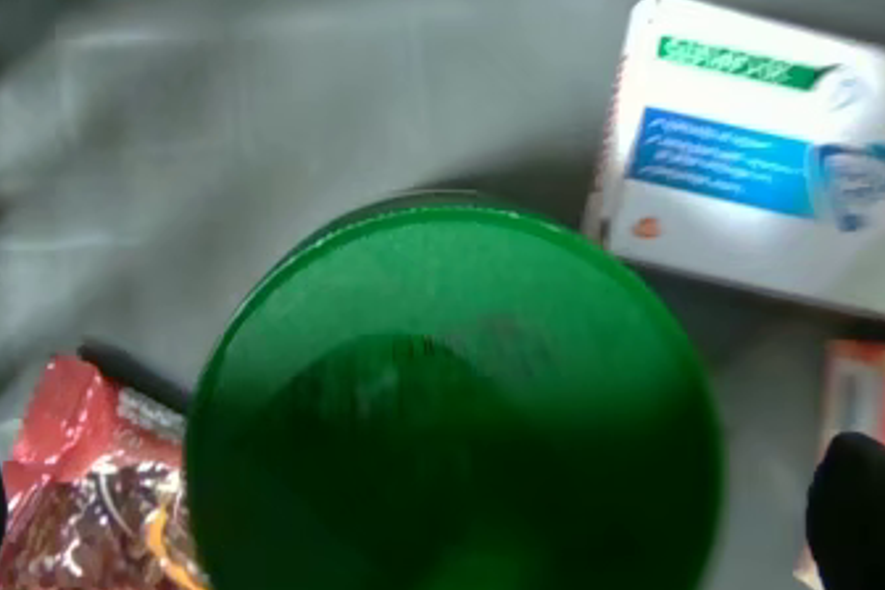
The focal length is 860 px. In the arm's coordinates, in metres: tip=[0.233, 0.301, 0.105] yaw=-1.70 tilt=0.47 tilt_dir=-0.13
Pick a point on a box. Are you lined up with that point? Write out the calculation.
Box: pixel (841, 175)
Spot straight below the gripper: (390, 465)
Offset right in the image ≈ 0.083 m
Offset up in the image ≈ 0.036 m
Image right, in the arm's axes = (cos(yaw), sin(yaw)) = (cos(-1.70), sin(-1.70)) = (-0.129, -0.992)
Image up, in the arm's axes = (-sin(yaw), cos(yaw)) = (0.992, -0.129)
Move = offset right · image right + offset up · image up = 0.083 · (-0.129, -0.992) + 0.036 · (0.992, -0.129) = (0.025, -0.087) m
Target = tip + move = (0.233, 0.301) + (0.025, -0.087) = (0.258, 0.214) m
Distance to move = √(0.025² + (-0.087)²) = 0.091 m
Lined up (within 0.02 m)? 0.091 ≥ 0.02, so no
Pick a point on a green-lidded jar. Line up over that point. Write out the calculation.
Green-lidded jar: pixel (454, 428)
Spot straight below the gripper: (390, 465)
Offset right in the image ≈ 0.008 m
Offset up in the image ≈ 0.004 m
Image right, in the arm's axes = (cos(yaw), sin(yaw)) = (cos(-1.70), sin(-1.70)) = (-0.129, -0.992)
Image up, in the arm's axes = (-sin(yaw), cos(yaw)) = (0.992, -0.129)
Move = offset right · image right + offset up · image up = 0.008 · (-0.129, -0.992) + 0.004 · (0.992, -0.129) = (0.003, -0.008) m
Target = tip + move = (0.233, 0.301) + (0.003, -0.008) = (0.236, 0.293) m
Distance to move = √(0.003² + (-0.008)²) = 0.009 m
Lined up to begin with (within 0.02 m)? 0.009 < 0.02, so yes
